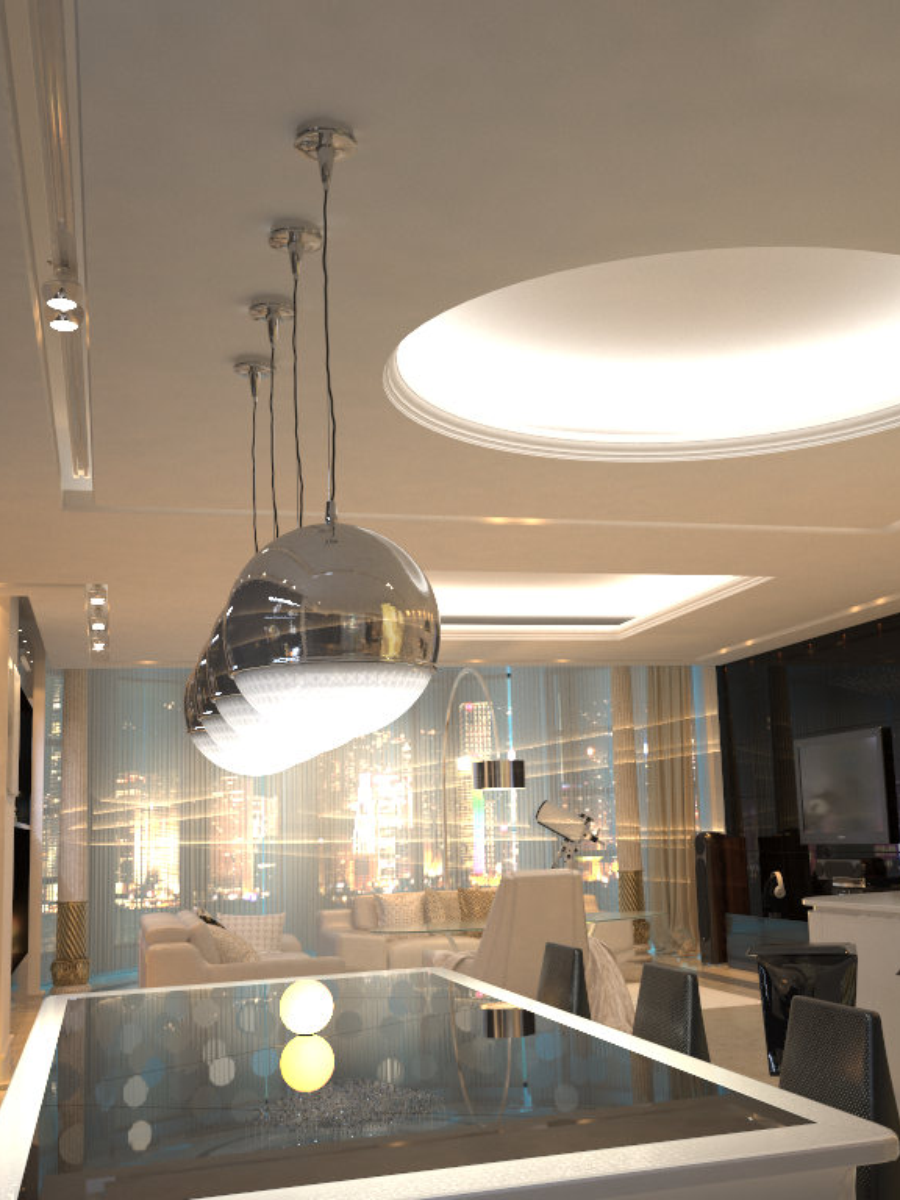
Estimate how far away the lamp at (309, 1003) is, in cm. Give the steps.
Endpoints: (305, 978), (305, 1035)
True size ≈ 13.7 cm
Size in the image = 1035 − 978 = 57 px
Focal length ≈ 1390 px
Distance = focal length × true size ÷ size in the image = 1390 × 13.7 ÷ 57 = 334.1 cm
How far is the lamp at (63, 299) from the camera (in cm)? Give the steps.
Endpoints: (60, 267), (67, 332)
True size ≈ 18.3 cm
Size in the image = √((67 − 60)² + (332 − 267)²) = 65 px
Distance = focal length × true size ÷ size in the image = 1390 × 18.3 ÷ 65 = 391.3 cm
